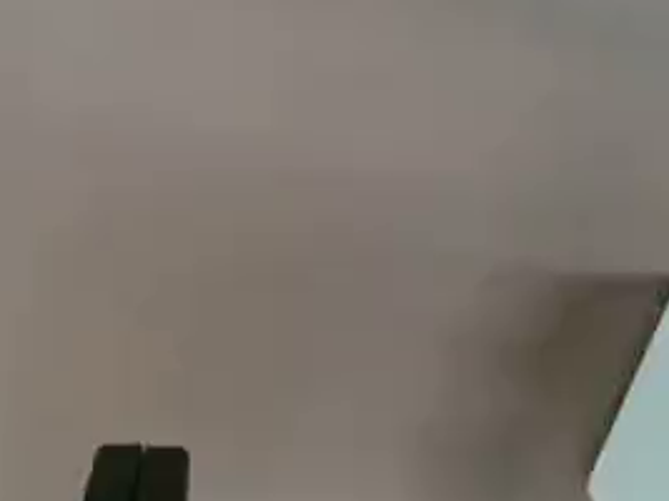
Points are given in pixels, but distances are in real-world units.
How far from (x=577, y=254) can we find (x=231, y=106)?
17.8 centimetres

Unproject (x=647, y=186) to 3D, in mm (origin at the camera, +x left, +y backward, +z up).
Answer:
(-141, -467, 30)

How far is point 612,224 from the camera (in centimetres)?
47.3

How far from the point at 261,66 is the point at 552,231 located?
0.16 metres

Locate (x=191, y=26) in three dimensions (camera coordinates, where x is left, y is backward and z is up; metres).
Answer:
(0.061, -0.406, 0.096)

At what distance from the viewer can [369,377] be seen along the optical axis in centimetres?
49.0

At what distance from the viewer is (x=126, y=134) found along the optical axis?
1.383ft

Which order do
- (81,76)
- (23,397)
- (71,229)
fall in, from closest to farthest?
(81,76)
(71,229)
(23,397)

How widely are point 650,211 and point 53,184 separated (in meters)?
0.28

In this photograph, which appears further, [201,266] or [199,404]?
[199,404]

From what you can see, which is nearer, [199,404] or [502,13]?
[502,13]

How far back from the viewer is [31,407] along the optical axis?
471 millimetres

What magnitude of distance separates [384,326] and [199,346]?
0.294ft

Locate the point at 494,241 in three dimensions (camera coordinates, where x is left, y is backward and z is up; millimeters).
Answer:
(-73, -468, 5)

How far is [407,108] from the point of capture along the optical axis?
1.429 ft

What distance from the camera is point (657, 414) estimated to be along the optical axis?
1.553 feet

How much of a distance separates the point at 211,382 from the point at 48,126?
150 mm

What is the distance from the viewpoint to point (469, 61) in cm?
43.0

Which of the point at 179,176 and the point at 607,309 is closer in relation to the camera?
the point at 179,176

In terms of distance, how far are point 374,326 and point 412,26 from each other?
0.478ft

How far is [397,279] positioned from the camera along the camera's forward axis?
18.48 inches

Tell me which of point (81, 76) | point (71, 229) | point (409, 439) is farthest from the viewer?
point (409, 439)

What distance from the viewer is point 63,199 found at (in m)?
0.43
